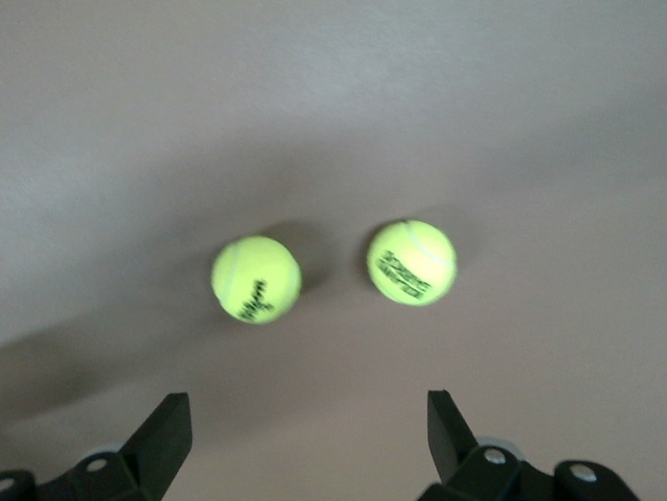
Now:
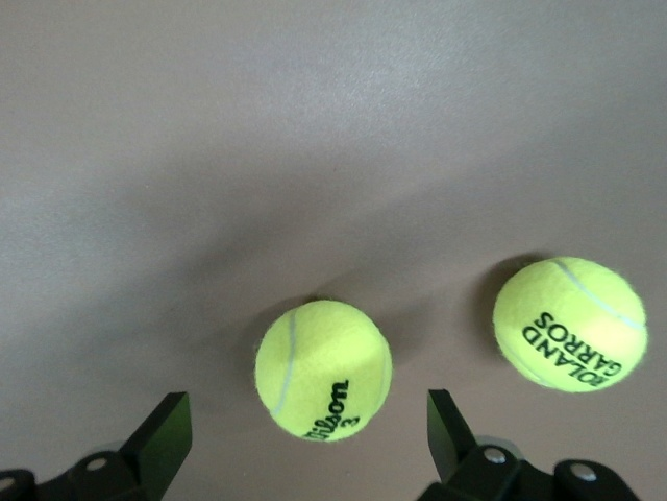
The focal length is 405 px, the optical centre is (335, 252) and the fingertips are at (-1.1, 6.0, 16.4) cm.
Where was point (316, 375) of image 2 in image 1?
[247, 277]
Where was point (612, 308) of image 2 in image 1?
[425, 248]
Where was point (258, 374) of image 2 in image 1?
[214, 276]
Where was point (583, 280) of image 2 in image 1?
[413, 232]
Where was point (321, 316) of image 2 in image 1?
[254, 244]
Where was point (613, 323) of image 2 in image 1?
[424, 257]
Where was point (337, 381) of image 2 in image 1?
[259, 280]
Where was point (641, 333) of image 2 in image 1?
[449, 268]
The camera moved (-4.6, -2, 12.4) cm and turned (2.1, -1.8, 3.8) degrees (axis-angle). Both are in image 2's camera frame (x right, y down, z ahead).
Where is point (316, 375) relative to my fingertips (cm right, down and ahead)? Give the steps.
In image 1: (247, 277)
Lens distortion: small
Corrected for the turn = (247, 277) rotated by (-2.1, 1.8, -3.8) degrees = (262, 297)
Parallax in y = 297 − 375 = -78 px
Pixels from centre = 297 − 252 = 45 px
Depth = (focal length × move down − pixels from centre × move ahead) / parallax = (405 × (-2) − 45 × 12.4) / (-78) = (-810 − 558) / (-78) = -1368 / (-78) = 17.5 cm
Right of the camera = (x − centre x) × depth / focal length = (316 − 335) × 17.5 / 405 = -0.8 cm
Down from the camera = (y − centre y) × depth / focal length = (375 − 252) × 17.5 / 405 = 5.3 cm
From the fingertips = (right, down, depth) − fingertips = (-0.8, 5.3, 17.5) − (-1.1, 6.0, 16.4) = (0.3, -0.7, 1.1) cm
Would the fingertips close on that exact spot? maybe
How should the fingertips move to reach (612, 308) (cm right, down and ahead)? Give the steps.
In image 1: (425, 248)
Lens distortion: small
Corrected for the turn = (425, 248) rotated by (-2.1, 1.8, -3.8) degrees = (438, 256)
Parallax in x = 438 − 612 = -174 px
Pixels from centre = 438 − 335 = 103 px
Depth = (focal length × move right − pixels from centre × move ahead) / parallax = (405 × (-4.6) − 103 × 12.4) / (-174) = (-1863 − 1277.2) / (-174) = -3140.2 / (-174) = 18.0 cm
Right of the camera ≈ 12.5 cm
Down from the camera ≈ 2.5 cm
From the fingertips = (right, down, depth) − fingertips = (12.5, 2.5, 18.0) − (-1.1, 6.0, 16.4) = (13.6, -3.5, 1.6) cm
Would the fingertips close on that exact spot? no
